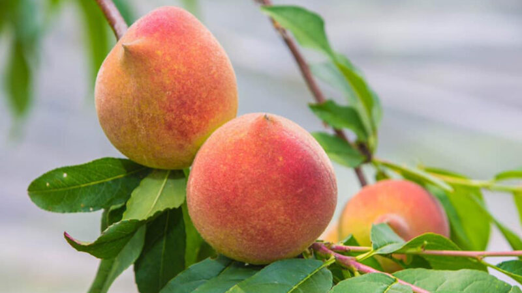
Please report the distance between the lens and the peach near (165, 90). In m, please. 0.379
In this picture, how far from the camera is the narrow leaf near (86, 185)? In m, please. 0.408
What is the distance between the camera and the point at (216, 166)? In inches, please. 14.4
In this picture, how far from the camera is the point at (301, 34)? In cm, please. 51.9
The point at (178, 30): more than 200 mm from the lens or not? Yep.
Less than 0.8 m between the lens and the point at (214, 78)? Yep.
